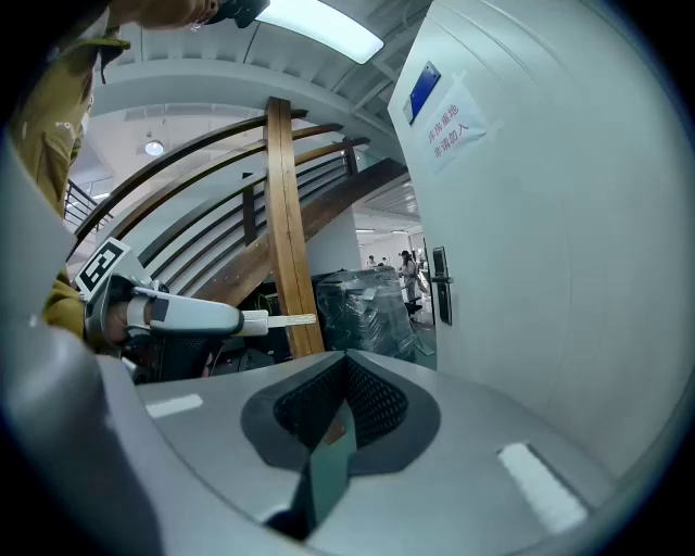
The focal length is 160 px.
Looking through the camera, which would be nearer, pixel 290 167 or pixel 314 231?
pixel 290 167

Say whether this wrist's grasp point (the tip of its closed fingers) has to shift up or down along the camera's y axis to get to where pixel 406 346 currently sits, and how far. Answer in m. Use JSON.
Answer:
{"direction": "down", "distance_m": 0.631}

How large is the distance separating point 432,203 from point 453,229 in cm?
15.8

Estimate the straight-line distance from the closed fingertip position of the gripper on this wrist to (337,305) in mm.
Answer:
1198

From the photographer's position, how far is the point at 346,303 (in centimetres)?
123.3

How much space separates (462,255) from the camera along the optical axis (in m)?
0.519

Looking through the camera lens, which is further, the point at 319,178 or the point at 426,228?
the point at 319,178

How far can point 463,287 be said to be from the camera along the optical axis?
0.537 metres

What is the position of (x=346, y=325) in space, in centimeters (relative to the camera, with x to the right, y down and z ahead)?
(-1.3, 39.3, 127.2)

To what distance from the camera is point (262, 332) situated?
13.2cm

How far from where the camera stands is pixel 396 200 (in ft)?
11.549

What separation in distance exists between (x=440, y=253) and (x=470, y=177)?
0.316 m

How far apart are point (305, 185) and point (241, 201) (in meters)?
1.044

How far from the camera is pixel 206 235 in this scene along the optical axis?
1.515 metres

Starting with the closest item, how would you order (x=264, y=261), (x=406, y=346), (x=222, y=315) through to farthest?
1. (x=222, y=315)
2. (x=264, y=261)
3. (x=406, y=346)

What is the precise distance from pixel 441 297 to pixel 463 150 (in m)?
0.567

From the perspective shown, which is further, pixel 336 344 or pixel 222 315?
pixel 336 344

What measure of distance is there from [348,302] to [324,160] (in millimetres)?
2739

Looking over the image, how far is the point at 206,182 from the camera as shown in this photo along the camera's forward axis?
1488mm

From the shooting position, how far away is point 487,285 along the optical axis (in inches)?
16.73

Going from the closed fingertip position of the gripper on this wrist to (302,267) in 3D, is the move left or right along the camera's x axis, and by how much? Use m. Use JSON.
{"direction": "left", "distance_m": 0.224}

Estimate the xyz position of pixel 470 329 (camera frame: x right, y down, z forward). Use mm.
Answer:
(453, 199, 512)

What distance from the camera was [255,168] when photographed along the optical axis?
1836 mm

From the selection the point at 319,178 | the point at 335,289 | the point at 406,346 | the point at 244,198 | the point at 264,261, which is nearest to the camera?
the point at 264,261

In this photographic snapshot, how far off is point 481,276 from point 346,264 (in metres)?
2.327

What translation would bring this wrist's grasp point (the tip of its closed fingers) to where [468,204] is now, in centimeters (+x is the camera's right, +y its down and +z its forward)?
(39.4, -28.3, 33.1)

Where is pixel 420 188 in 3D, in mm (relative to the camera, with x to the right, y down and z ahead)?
(331, -402, 667)
